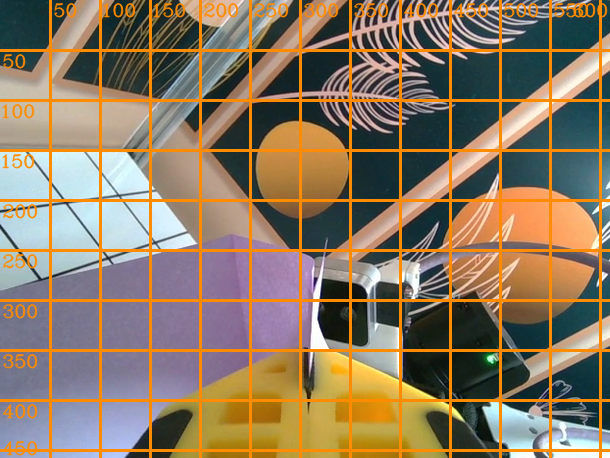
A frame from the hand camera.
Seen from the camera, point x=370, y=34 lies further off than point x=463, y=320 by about 36.5 centimetres.
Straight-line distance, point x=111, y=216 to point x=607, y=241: 76.9 centimetres.
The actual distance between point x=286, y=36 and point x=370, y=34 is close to 14.9 centimetres.
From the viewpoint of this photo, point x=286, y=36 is 66.1 centimetres away.
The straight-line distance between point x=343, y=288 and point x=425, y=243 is 49.9 centimetres.
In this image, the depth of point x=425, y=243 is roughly 66.0 centimetres.
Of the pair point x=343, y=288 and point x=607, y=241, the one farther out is point x=607, y=241.
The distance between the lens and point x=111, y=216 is 58.0 centimetres.
